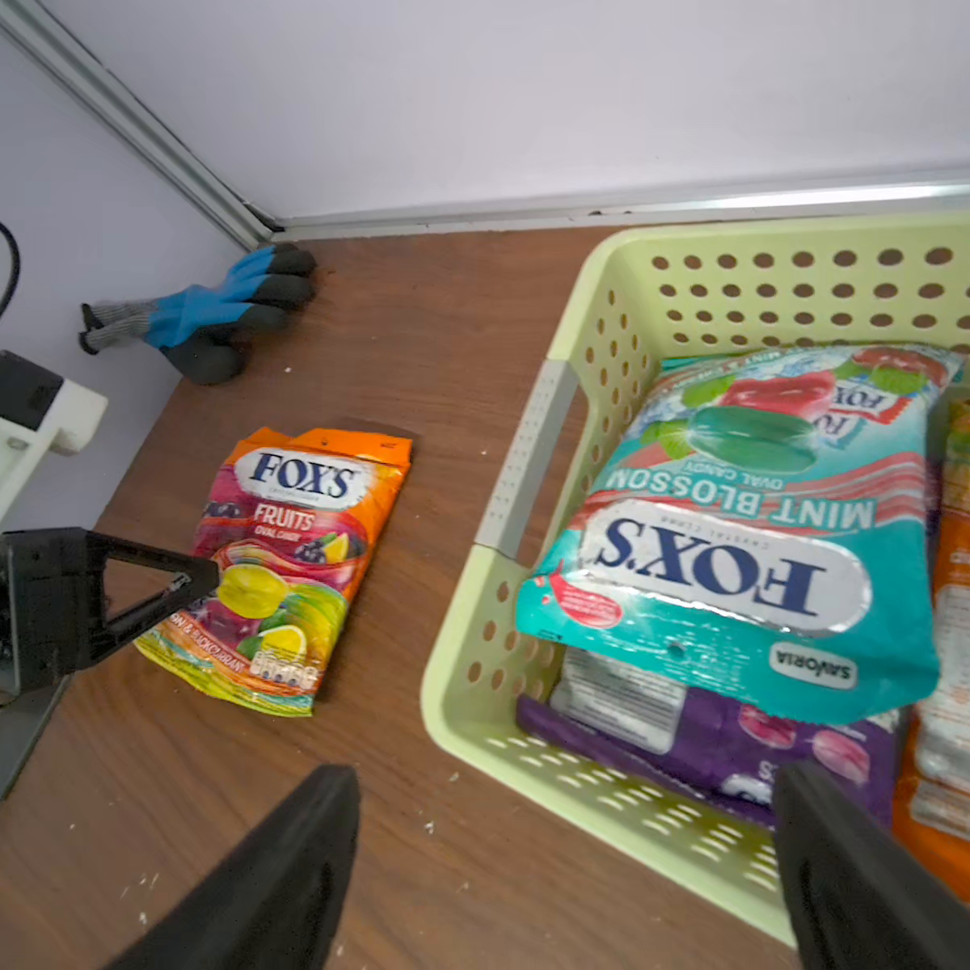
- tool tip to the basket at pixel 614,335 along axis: 20.1 centimeters
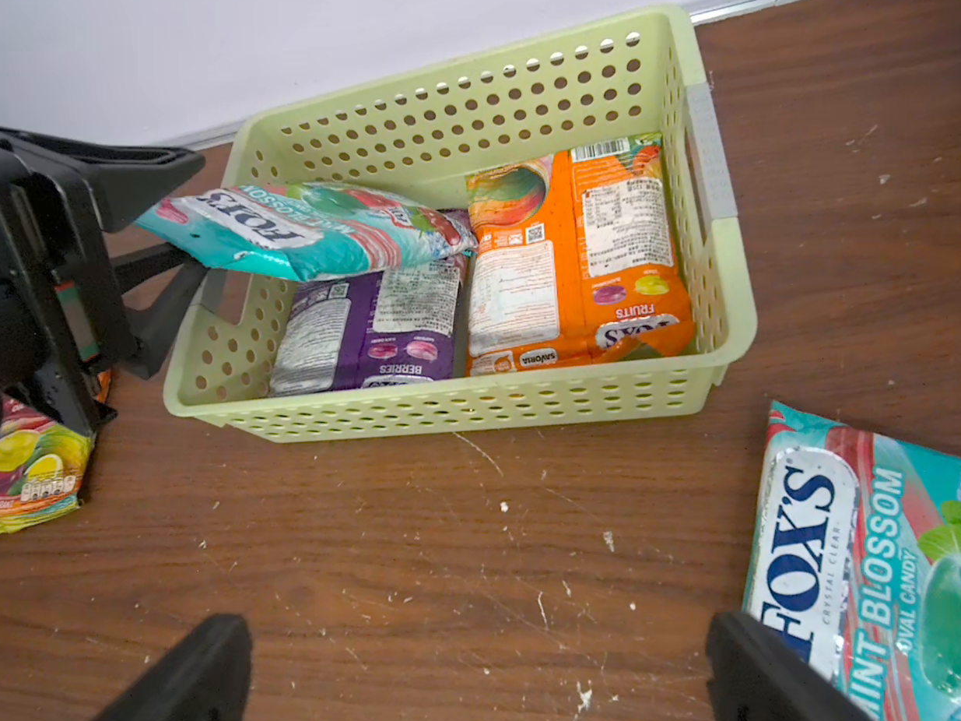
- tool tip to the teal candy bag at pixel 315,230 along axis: 24.4 centimeters
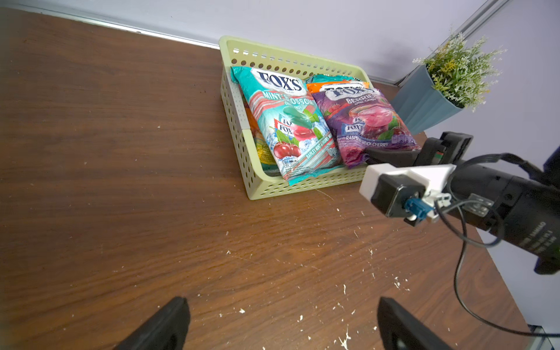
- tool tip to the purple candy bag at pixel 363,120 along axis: 24.3 centimeters
